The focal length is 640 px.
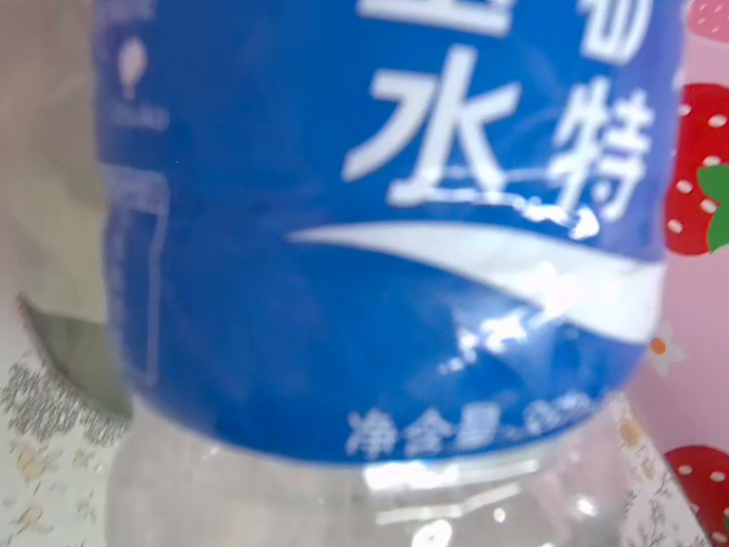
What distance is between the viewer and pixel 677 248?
693 millimetres

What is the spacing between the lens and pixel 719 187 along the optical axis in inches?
25.37

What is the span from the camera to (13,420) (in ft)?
1.305

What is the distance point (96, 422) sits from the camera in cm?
42.1

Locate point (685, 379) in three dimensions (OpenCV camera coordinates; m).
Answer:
(0.365, 0.111, 0.720)

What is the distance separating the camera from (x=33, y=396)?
0.409m

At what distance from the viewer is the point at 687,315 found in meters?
0.701

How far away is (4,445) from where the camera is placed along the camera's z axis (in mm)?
391

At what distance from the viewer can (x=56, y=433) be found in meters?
0.407

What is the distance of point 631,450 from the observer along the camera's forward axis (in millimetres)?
671

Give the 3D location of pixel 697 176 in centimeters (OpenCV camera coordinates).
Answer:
(35.1, -9.6, 65.8)
